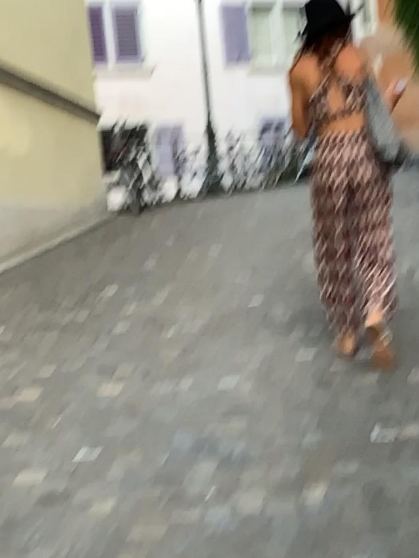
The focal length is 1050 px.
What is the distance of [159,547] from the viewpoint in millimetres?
2991

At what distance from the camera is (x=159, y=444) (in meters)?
3.91

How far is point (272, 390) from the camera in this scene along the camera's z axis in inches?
176

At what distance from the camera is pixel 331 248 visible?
4.81m

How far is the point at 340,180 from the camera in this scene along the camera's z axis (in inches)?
188

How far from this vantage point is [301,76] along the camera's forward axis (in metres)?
4.76
